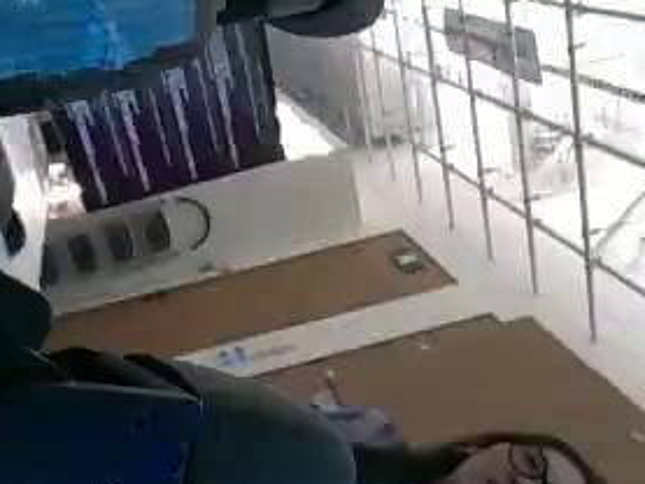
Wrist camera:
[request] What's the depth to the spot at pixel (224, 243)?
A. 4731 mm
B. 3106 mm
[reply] A
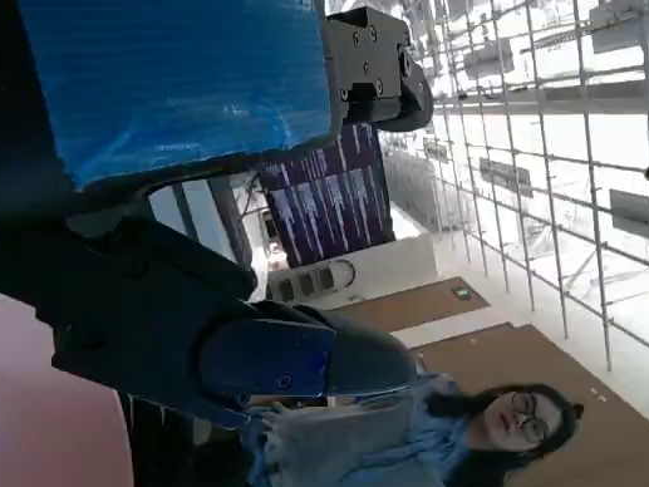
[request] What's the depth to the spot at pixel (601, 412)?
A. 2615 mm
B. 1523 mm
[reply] A
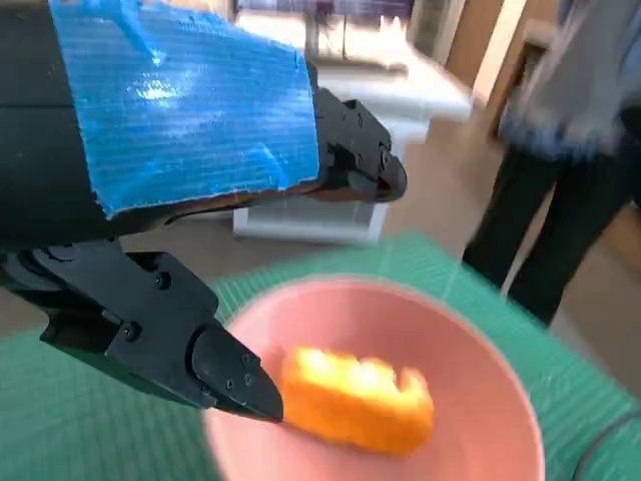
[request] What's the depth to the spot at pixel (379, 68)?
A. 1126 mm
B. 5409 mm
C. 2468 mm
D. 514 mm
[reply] A
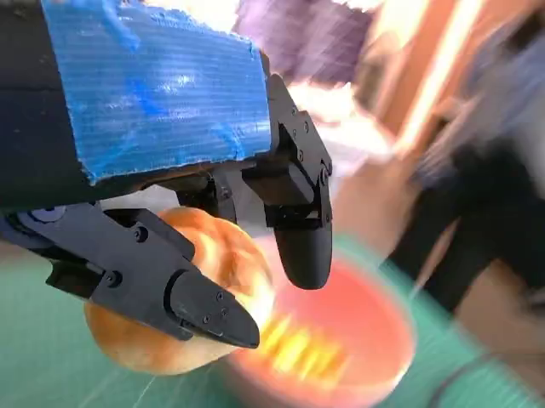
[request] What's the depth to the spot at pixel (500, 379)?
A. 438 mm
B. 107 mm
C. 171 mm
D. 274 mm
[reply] A
